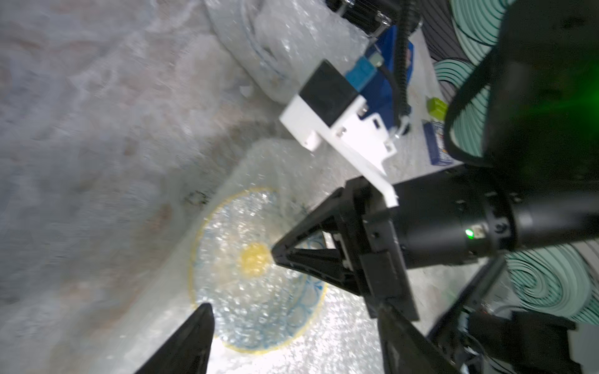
1. I'm aiming for the bowl seen at (246,285): left or right from here?
left
2. Distance the end effector must still advance to draw even with the bowl seen at (246,285)?
roughly 5.9 centimetres
